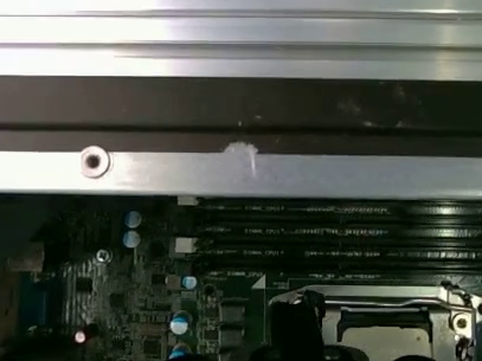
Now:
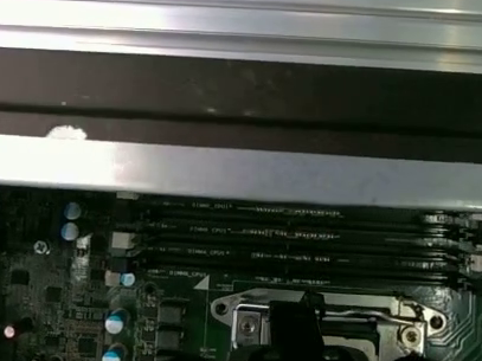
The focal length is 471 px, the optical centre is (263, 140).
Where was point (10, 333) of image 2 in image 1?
[80, 338]
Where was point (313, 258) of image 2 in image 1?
[363, 254]
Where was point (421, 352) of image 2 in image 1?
[471, 337]
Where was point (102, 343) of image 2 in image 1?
[166, 344]
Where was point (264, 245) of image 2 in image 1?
[316, 243]
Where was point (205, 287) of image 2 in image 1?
[262, 286]
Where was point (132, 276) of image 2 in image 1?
[193, 279]
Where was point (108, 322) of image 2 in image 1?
[172, 324]
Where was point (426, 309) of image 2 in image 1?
[474, 297]
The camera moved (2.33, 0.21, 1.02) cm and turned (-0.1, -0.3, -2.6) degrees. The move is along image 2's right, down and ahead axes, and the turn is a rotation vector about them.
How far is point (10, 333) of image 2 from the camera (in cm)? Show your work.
Same point in image 1: (80, 338)
Lens distortion: small
Corrected for the turn = (80, 338) rotated by (0.1, 0.3, 2.6) degrees = (74, 328)
Disparity in x = 74 − 10 = 64 px
Pixels from centre = 74 − 263 = -189 px
Depth = (focal length × move right − pixels from centre × move ahead) ÷ disparity = (471 × 2.33 − (-189) × 1.02) ÷ 64 = (1097.43 − (-192.78)) ÷ 64 = 1290.21 ÷ 64 = 20.2 cm
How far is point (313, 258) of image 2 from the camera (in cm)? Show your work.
Same point in image 1: (363, 254)
Lens distortion: small
Corrected for the turn = (363, 254) rotated by (0.1, 0.3, 2.6) degrees = (360, 258)
Disparity in x = 360 − 313 = 47 px
Pixels from centre = 360 − 263 = 97 px
Depth = (focal length × move right − pixels from centre × move ahead) ÷ disparity = (471 × 2.33 − 97 × 1.02) ÷ 47 = (1097.43 − 98.94) ÷ 47 = 998.49 ÷ 47 = 21.2 cm
